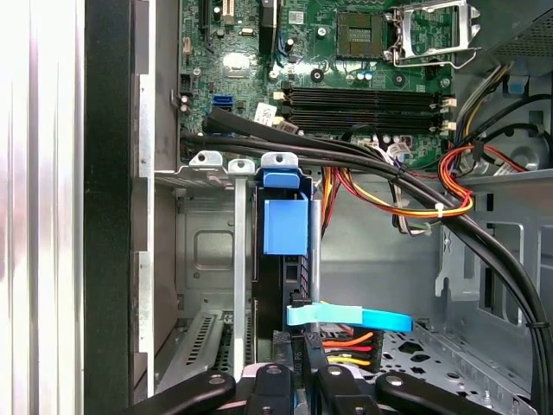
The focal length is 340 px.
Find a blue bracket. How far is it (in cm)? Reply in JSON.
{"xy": [315, 313], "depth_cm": 17.3}
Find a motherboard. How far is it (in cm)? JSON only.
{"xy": [304, 58], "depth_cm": 30.1}
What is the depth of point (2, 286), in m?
0.304
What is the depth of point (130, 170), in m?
0.140
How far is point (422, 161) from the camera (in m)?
0.311
